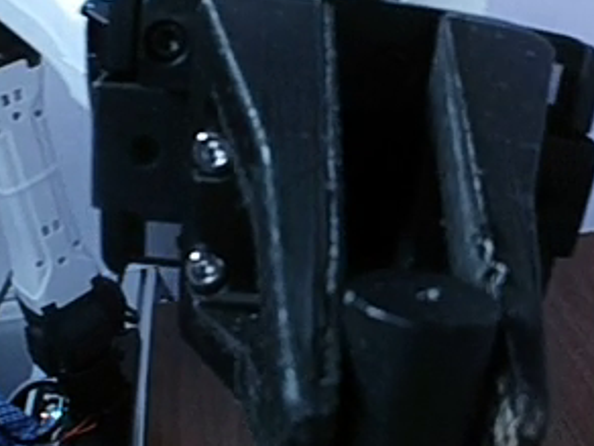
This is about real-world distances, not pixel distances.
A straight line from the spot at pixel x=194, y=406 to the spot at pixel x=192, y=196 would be 53.5 cm long.
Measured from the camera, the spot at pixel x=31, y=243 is 49.2 cm away.
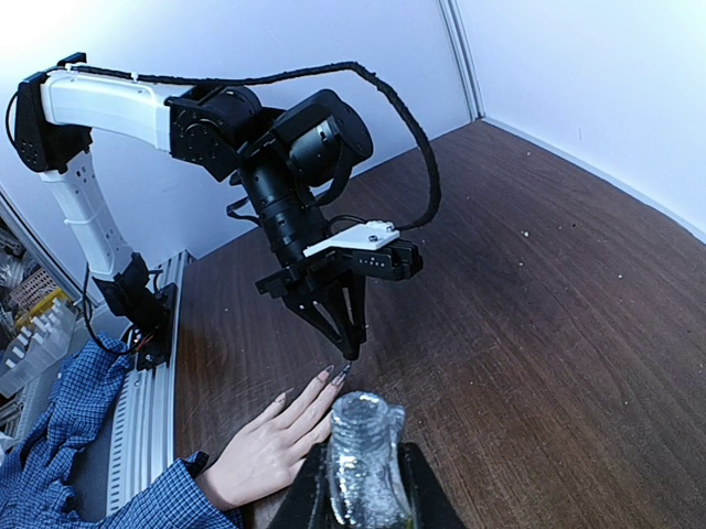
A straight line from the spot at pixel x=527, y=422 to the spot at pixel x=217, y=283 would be 52.9 cm long.
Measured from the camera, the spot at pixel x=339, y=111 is 28.5 cm away.
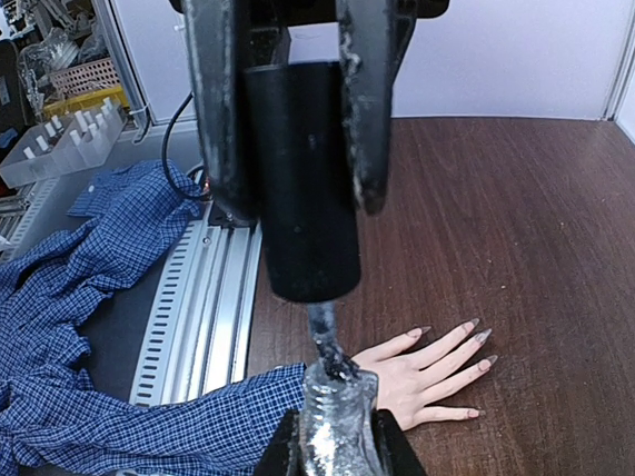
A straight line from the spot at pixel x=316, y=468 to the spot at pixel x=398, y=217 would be 44.0 cm long.
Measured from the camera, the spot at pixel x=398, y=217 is 48.6 cm away.
